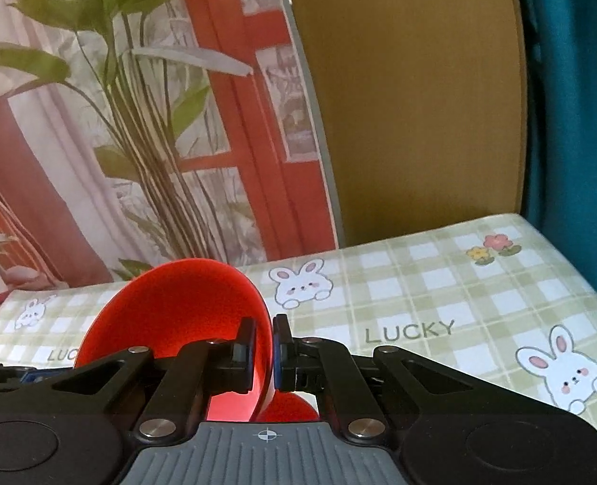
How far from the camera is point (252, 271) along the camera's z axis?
50.2 cm

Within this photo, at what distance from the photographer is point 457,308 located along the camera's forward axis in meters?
0.359

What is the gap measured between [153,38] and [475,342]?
0.494 meters

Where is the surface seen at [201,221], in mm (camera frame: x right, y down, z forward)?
(-143, -31, 515)

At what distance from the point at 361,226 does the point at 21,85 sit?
552 millimetres

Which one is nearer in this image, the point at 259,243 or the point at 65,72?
the point at 65,72

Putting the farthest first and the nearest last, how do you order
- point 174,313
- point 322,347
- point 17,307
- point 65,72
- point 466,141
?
1. point 17,307
2. point 466,141
3. point 65,72
4. point 174,313
5. point 322,347

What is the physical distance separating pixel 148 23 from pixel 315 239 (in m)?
0.378

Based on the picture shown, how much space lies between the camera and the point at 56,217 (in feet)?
1.607

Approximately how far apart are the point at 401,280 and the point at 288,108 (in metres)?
0.253

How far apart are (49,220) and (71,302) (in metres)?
0.145

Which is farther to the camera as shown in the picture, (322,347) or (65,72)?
(65,72)

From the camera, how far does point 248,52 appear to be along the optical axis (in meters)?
0.380

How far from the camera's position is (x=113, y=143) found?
0.429 meters

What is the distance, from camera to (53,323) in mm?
461

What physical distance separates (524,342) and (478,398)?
0.309 m

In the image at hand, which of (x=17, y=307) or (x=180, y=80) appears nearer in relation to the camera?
(x=180, y=80)

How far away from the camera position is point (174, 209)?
500mm

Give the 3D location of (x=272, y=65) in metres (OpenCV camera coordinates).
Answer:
(-0.028, -0.214, 0.392)

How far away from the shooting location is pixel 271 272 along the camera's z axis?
486 mm

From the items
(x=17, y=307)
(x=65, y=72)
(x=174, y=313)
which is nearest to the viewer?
(x=174, y=313)

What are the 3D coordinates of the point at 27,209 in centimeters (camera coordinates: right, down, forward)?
(-45.0, -5.5, 46.9)

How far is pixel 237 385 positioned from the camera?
9.5 cm
